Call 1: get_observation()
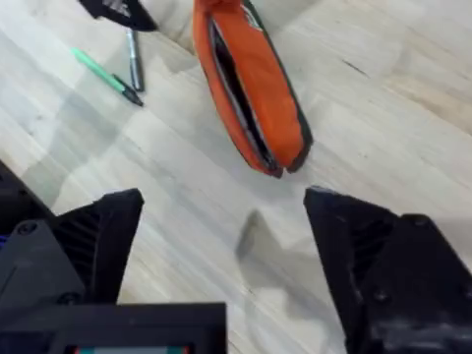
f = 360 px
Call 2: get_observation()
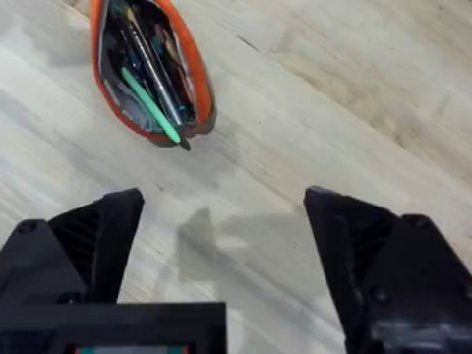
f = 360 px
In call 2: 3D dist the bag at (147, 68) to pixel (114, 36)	2.2 inches
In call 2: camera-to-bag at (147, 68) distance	15.5 inches
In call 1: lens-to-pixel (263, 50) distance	14.9 inches
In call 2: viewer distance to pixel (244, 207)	17.1 inches
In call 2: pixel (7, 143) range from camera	17.0 inches
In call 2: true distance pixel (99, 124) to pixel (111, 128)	0.7 inches
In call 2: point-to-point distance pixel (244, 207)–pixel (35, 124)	10.9 inches
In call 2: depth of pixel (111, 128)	17.2 inches
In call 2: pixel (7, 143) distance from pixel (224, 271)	12.2 inches
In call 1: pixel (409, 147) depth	15.2 inches
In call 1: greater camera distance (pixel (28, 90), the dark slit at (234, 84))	pixel (28, 90)
